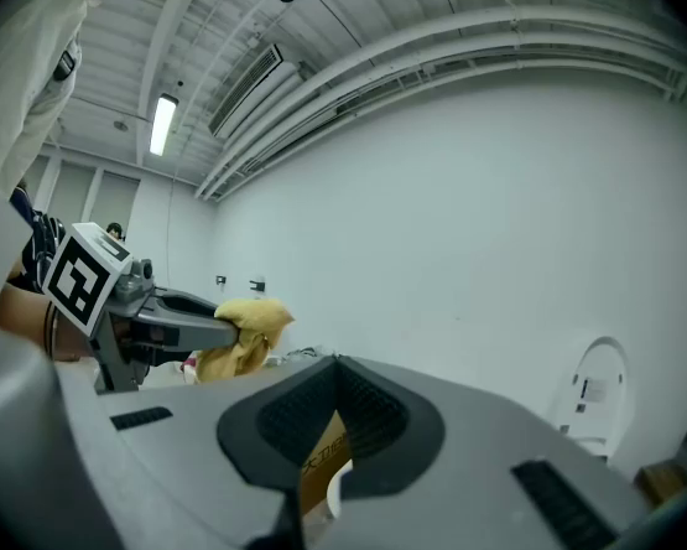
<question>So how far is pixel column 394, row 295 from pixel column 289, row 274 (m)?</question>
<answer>0.921</answer>
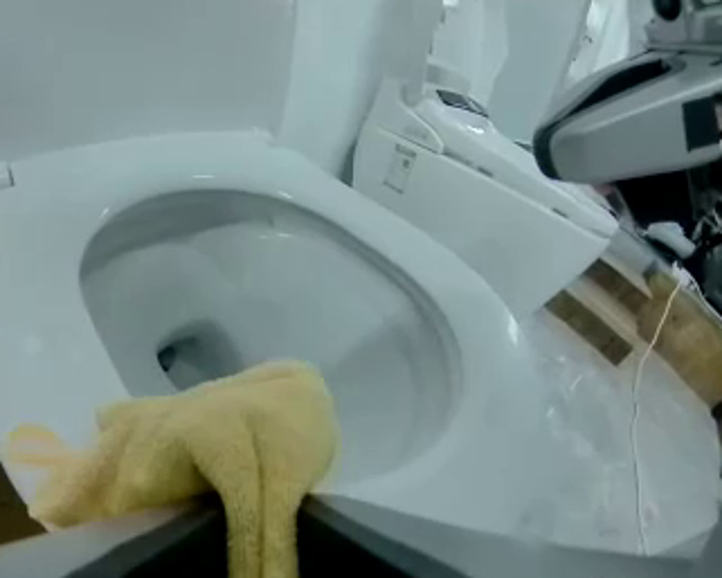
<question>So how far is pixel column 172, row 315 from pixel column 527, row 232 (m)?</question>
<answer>0.696</answer>
